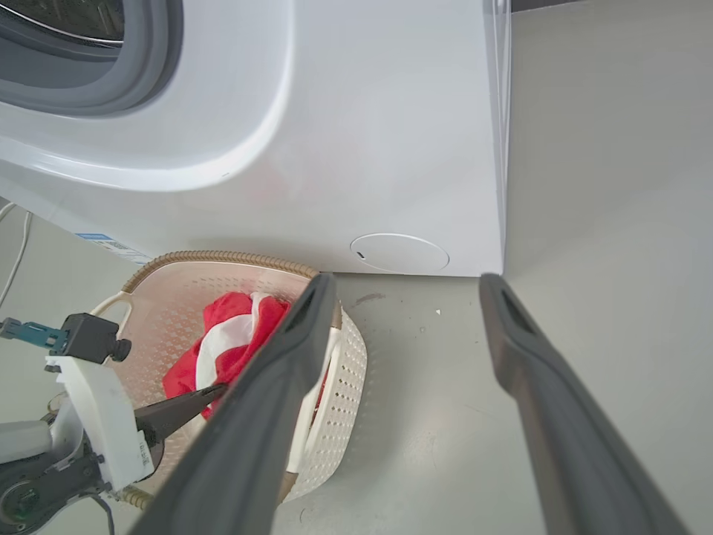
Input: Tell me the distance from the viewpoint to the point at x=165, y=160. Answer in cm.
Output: Looks like 37.6 cm.
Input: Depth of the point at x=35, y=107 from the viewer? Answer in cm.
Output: About 33.9 cm.
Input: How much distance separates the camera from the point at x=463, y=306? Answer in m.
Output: About 0.467 m from the camera.
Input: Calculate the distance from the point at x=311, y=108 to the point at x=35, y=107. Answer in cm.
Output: My estimate is 27.3 cm.
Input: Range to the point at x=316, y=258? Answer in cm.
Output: I'd estimate 48.3 cm.
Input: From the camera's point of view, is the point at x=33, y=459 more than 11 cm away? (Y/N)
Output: Y
